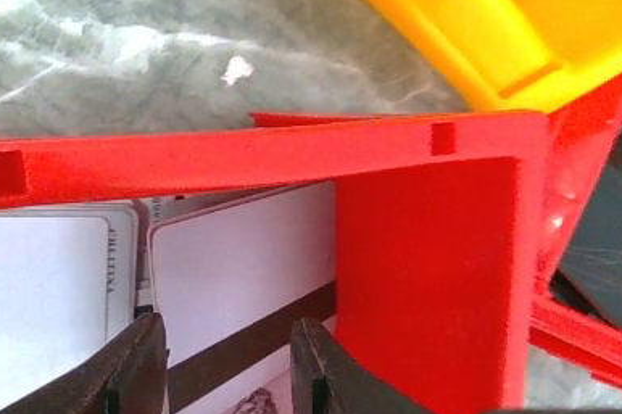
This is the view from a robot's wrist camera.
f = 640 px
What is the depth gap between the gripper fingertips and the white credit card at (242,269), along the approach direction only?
3.7 centimetres.
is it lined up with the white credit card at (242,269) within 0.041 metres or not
Yes.
